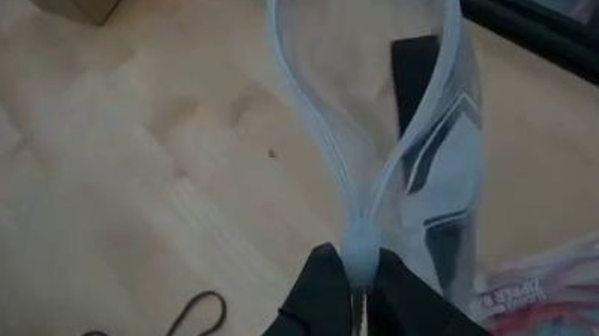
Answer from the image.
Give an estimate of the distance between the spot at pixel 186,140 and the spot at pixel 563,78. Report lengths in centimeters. The distance is about 26.0 centimeters.
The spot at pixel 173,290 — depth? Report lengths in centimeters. Roughly 31.8 centimeters from the viewpoint.
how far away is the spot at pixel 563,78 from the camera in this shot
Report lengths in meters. The depth is 0.299 meters.
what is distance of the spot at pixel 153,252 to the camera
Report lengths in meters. Around 0.336 meters.
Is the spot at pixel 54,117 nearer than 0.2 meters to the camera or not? no
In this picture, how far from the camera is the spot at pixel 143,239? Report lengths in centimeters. Somewhere near 34.4 centimeters.
